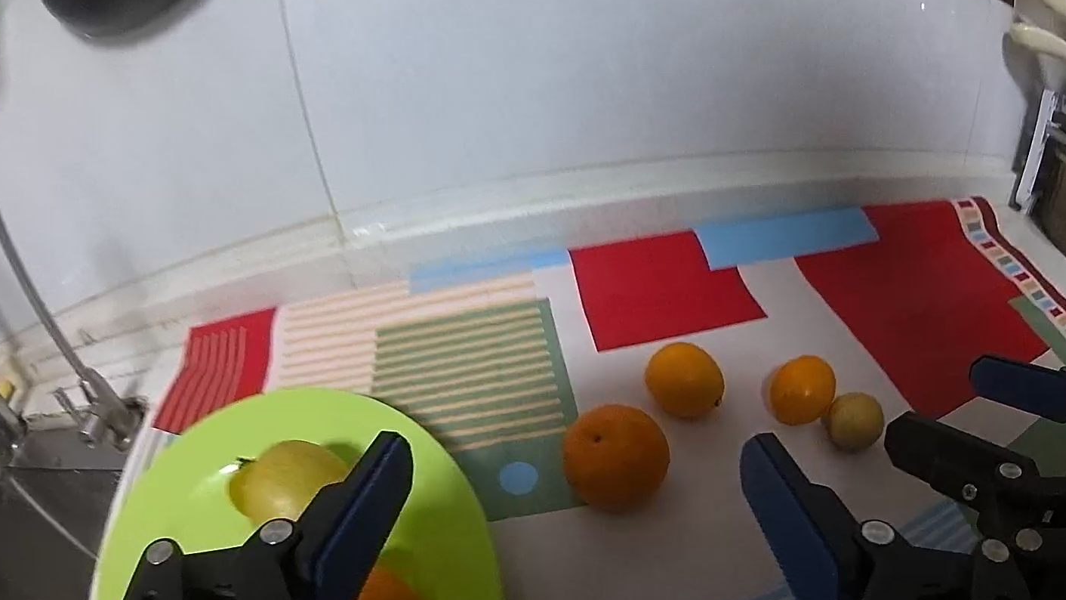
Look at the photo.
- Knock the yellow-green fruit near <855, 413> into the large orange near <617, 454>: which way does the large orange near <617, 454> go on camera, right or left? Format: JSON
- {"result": "left"}
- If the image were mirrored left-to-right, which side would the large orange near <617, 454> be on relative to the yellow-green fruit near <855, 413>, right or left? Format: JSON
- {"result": "right"}
